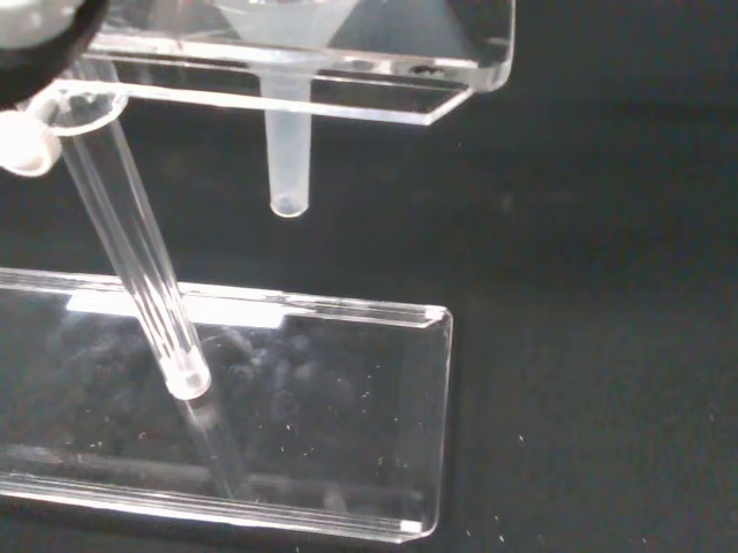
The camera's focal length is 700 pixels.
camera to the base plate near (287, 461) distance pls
about 258 mm

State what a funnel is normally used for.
It is used to guide liquid or powder into a narrow opening.

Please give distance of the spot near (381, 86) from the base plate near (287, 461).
about 177 mm

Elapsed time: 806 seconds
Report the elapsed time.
The elapsed time is 806 seconds.

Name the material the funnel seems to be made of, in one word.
Plastic

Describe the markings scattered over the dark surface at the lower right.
Small white specks

